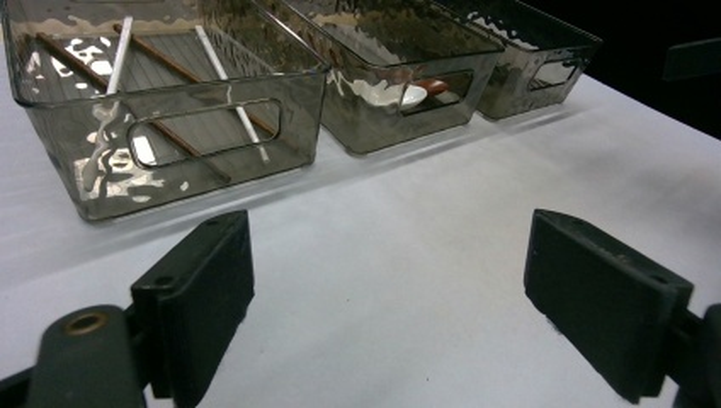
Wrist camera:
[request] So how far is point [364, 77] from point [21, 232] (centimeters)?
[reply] 21.6 cm
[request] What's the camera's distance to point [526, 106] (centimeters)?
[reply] It's roughly 40.5 cm from the lens.
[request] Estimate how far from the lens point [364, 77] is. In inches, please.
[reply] Its depth is about 9.9 in.
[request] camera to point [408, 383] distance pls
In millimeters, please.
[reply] Approximately 177 mm.
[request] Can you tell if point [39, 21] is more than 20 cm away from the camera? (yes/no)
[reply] yes
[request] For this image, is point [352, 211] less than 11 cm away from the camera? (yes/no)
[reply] no
